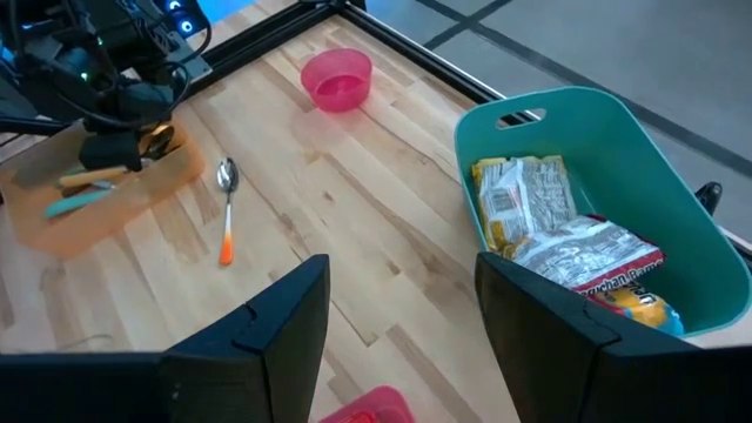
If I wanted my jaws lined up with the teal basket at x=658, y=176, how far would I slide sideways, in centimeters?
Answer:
Should be 27.1 cm right.
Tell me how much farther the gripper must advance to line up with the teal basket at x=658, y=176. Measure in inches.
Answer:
It's 10.6 in.
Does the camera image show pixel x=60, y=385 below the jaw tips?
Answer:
Yes.
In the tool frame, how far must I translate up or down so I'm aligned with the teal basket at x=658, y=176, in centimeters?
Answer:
Move the gripper 4.7 cm down.
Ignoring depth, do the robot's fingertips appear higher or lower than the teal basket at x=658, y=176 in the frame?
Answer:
In the frame, the robot's fingertips appear lower than the teal basket at x=658, y=176.
